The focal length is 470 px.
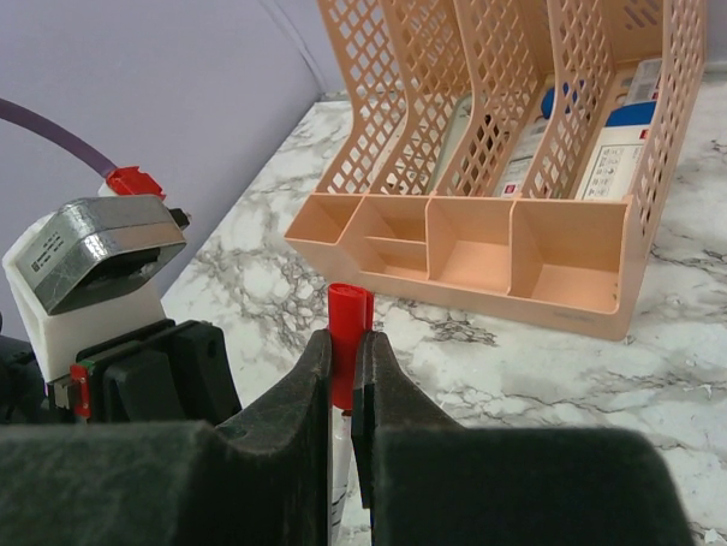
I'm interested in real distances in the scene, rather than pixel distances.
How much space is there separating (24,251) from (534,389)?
336 millimetres

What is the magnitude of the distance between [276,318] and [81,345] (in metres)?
0.40

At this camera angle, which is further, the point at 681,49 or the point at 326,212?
the point at 326,212

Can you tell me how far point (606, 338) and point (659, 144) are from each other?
0.518 feet

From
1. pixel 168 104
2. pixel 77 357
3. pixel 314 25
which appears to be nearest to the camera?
pixel 77 357

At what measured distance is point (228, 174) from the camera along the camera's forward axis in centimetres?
82.3

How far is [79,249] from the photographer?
0.15m

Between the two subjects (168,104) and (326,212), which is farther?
(168,104)

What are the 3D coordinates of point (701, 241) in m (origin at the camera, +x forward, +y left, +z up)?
(0.363, -0.266, 0.025)

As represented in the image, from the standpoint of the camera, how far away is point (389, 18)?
1.540 ft

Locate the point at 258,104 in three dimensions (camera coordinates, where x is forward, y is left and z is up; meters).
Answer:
(0.831, 0.182, 0.294)

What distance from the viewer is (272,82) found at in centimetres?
83.8

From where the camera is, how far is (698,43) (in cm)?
41.9

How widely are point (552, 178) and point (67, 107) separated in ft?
2.06

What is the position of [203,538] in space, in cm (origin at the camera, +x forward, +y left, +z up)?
(3.1, 1.1, -1.7)

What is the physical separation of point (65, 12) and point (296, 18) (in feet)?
1.10

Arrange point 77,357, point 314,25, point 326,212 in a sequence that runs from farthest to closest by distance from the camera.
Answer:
point 314,25, point 326,212, point 77,357

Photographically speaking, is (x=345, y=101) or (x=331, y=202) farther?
(x=345, y=101)

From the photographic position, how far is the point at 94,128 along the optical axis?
0.67 meters

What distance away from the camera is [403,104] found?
0.69m

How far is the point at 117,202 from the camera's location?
16.5 cm

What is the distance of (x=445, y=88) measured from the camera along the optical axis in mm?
558

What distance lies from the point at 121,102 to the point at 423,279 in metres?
0.53
